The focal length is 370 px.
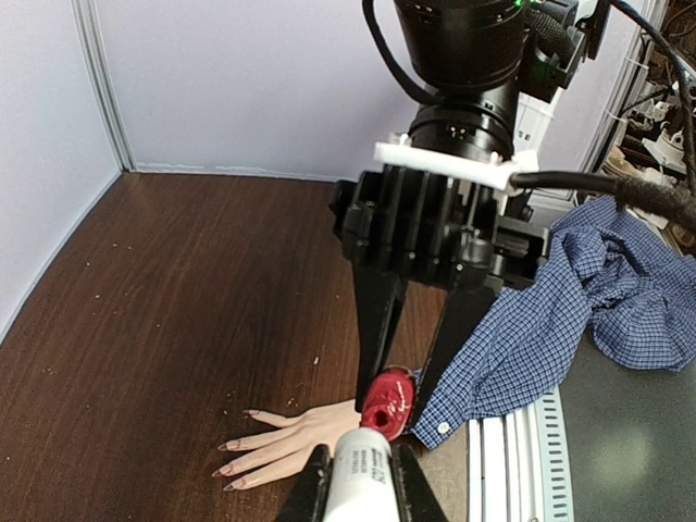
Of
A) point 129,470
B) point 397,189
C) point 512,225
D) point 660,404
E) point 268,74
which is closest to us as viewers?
point 397,189

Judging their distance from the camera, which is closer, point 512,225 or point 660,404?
point 512,225

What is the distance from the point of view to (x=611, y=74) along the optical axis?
1.594ft

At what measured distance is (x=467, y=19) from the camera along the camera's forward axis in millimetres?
113

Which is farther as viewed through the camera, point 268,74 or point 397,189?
point 268,74

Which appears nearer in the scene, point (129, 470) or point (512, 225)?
point (512, 225)

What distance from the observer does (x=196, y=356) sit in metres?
0.42

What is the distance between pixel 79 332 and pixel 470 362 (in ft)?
1.73

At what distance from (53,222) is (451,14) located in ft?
2.45

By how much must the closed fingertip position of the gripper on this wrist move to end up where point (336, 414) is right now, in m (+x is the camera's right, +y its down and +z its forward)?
(-0.023, 0.092, 0.261)

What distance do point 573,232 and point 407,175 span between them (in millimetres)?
541

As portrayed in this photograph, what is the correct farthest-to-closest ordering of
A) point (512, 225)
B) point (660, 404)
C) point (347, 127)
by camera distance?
point (347, 127) > point (660, 404) > point (512, 225)

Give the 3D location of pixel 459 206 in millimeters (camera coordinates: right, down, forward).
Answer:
(25, -16, 87)

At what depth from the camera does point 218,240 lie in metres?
0.56

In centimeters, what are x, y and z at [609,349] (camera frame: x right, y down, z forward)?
(36.5, 11.3, 44.0)

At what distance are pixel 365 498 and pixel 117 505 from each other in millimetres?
401

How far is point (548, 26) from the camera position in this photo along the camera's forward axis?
142 millimetres

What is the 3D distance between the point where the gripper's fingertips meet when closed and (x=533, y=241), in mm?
112

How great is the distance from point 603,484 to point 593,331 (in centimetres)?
21.8

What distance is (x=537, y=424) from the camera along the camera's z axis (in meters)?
0.38

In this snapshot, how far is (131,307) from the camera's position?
45.8cm

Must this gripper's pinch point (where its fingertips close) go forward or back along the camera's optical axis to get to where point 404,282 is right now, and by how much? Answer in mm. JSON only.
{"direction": "forward", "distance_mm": 67}

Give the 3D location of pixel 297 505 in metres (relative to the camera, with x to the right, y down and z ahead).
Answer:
(-0.013, 0.048, 0.065)

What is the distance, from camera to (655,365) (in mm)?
399

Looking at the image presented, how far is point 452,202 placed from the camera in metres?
0.08

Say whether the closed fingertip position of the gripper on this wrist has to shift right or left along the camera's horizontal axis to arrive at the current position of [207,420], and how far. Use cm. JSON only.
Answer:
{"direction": "left", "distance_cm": 17.2}

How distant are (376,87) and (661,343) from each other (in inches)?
24.14
